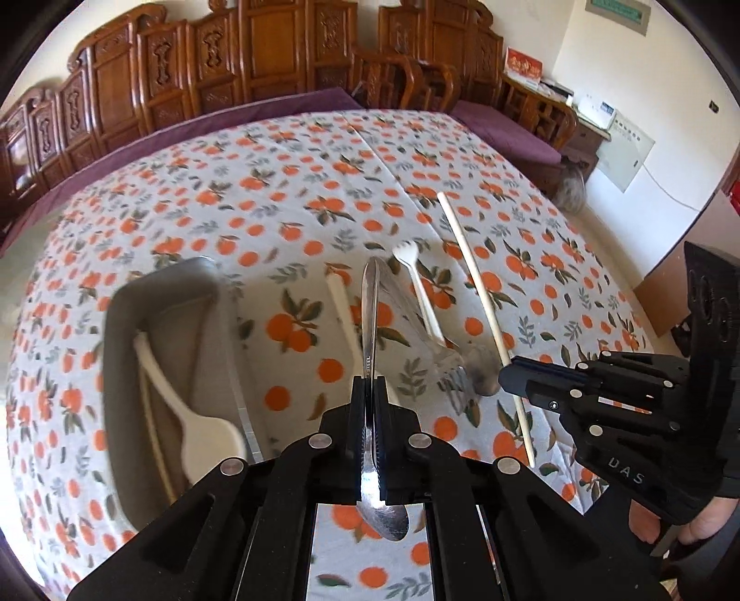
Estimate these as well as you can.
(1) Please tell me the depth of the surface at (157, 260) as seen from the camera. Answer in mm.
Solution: 269 millimeters
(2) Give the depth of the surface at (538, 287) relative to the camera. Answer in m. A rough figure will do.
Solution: 0.31 meters
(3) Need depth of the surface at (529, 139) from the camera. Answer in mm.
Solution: 872 millimeters
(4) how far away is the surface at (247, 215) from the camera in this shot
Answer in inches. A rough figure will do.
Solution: 12 inches
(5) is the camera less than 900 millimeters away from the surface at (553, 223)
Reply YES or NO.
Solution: YES
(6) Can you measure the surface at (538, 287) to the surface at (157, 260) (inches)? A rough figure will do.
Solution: 18 inches
